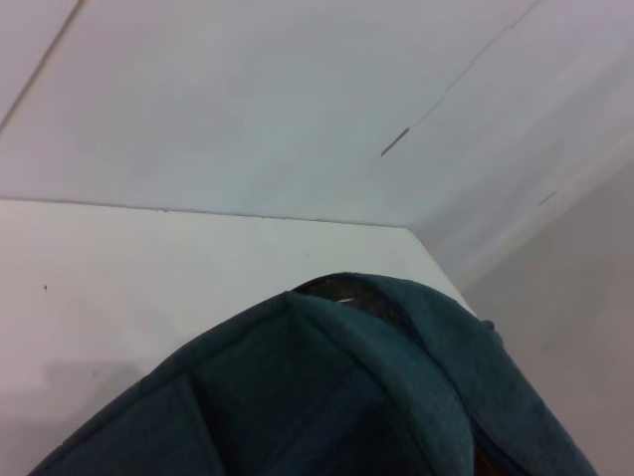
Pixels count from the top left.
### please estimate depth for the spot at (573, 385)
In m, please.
Roughly 1.51 metres.

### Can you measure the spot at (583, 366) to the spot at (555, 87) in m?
Roughly 0.98 metres.

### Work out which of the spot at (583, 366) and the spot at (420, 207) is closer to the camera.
The spot at (420, 207).

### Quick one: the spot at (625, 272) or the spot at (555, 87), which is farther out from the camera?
The spot at (625, 272).

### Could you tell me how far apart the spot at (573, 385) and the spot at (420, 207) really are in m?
Roughly 0.92 metres.

